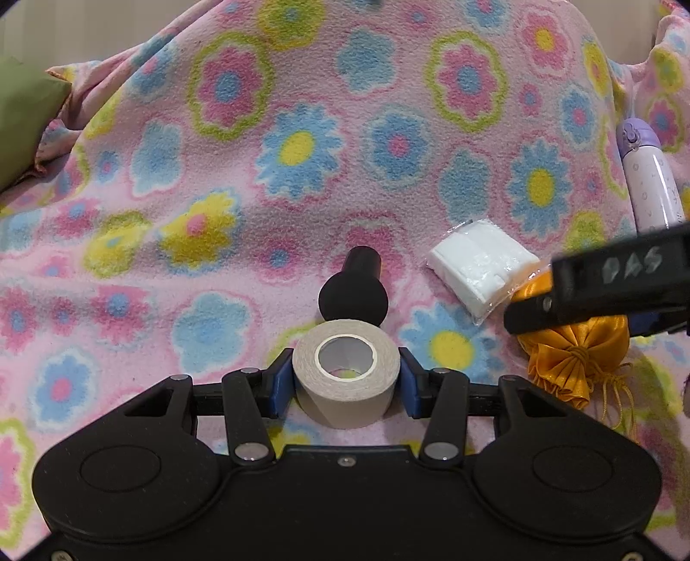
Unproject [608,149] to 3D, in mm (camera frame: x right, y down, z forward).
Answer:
(231, -117, 197)

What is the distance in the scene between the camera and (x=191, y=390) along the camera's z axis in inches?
3.33

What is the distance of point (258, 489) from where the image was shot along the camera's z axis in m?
0.050

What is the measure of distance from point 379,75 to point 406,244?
0.123 meters

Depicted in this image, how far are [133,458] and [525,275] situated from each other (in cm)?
18.7

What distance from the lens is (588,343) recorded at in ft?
0.406

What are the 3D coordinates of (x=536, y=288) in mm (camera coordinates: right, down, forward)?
(102, 4, 154)

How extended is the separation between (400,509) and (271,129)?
0.225 m

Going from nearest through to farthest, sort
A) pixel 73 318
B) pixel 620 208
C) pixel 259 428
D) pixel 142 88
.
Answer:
1. pixel 259 428
2. pixel 73 318
3. pixel 142 88
4. pixel 620 208

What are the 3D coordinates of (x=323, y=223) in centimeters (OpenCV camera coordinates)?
(-1.6, -3.8, 20.5)

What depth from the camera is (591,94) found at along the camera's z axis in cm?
18.5

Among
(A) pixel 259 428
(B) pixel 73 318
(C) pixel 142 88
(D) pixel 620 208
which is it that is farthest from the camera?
(D) pixel 620 208

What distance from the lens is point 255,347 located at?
0.531 ft

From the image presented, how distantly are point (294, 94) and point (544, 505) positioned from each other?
0.245 m

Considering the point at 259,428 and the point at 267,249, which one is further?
the point at 267,249

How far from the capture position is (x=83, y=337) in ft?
0.457

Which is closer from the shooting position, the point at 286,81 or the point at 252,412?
the point at 252,412

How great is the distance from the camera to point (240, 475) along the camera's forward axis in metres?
0.053

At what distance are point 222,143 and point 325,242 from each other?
0.106 m

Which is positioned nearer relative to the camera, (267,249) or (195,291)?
(195,291)

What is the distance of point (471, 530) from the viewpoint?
0.039 metres

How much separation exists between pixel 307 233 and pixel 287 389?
11.3 cm

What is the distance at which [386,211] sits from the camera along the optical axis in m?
0.209
